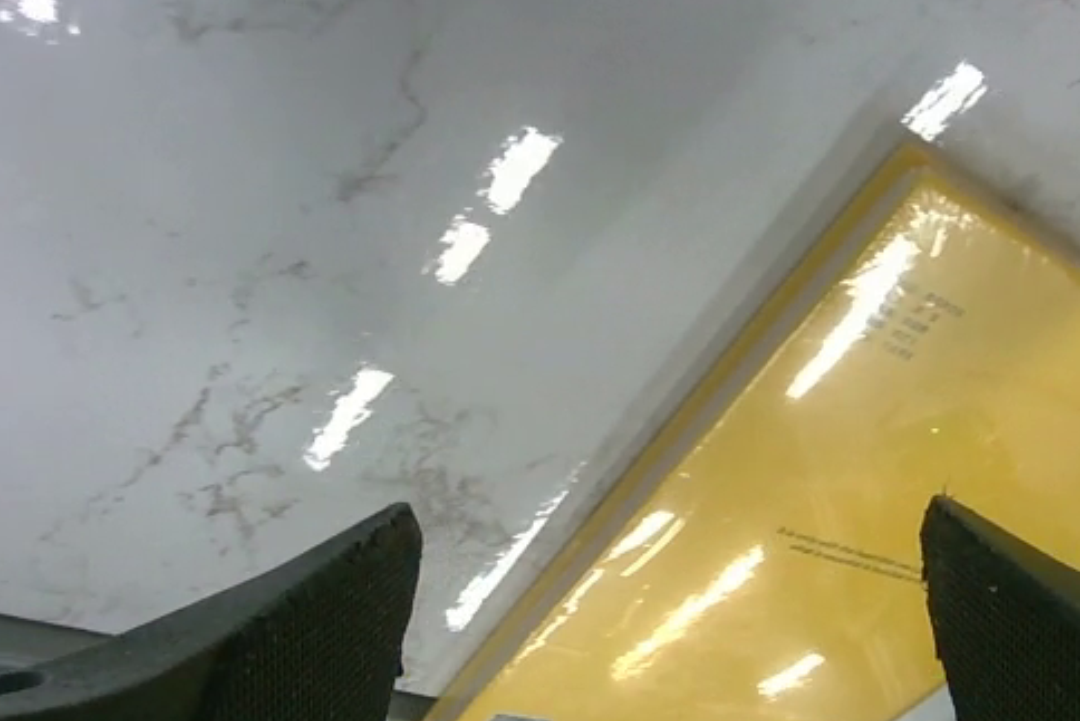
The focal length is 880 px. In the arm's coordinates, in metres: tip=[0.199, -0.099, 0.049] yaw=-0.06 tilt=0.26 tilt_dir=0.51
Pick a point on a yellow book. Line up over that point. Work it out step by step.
Yellow book: pixel (728, 628)
Going straight down, the gripper lands at: (617, 364)
Offset right in the picture ≈ 0.024 m
Offset up in the picture ≈ -0.088 m
Picture right, in the arm's axes = (cos(yaw), sin(yaw)) = (cos(-0.06), sin(-0.06)) = (0.998, -0.060)
Picture up, in the arm's axes = (-sin(yaw), cos(yaw)) = (0.060, 0.998)
Move = offset right * picture right + offset up * picture up = 0.024 * (0.998, -0.060) + (-0.088) * (0.060, 0.998) = (0.019, -0.089) m
New position = tip + move = (0.199, -0.099) + (0.019, -0.089) = (0.218, -0.188) m
Distance to move = sqrt(0.019^2 + (-0.089)^2) = 0.091 m
Lined up to begin with (within 0.02 m)? 0.091 >= 0.02, so no
